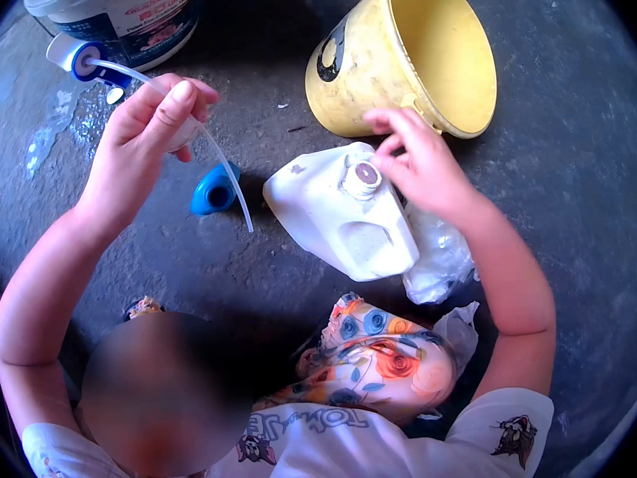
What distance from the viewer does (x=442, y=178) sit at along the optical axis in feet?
0.598

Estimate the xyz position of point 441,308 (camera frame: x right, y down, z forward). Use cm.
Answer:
(39.7, 22.5, 69.7)

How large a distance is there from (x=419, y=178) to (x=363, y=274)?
0.171m

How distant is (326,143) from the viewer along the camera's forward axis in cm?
50.1

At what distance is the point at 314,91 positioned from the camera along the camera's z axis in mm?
410

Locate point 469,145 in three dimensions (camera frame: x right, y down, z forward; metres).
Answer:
(0.431, -0.260, 0.562)

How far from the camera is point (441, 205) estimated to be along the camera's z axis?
18.8 centimetres

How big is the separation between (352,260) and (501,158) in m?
0.525

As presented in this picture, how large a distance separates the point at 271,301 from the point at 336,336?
159mm

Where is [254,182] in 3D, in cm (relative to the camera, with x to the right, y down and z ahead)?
(-12.7, -11.3, 46.9)

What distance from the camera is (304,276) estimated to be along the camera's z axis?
0.544m

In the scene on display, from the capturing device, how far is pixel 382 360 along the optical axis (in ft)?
0.930

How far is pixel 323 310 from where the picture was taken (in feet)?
1.886

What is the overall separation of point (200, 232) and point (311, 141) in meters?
0.290

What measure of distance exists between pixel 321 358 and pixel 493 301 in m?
0.357

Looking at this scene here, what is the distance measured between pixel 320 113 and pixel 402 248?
12.78 inches

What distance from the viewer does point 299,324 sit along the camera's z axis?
1.826 feet

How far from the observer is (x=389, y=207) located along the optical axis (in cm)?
26.8
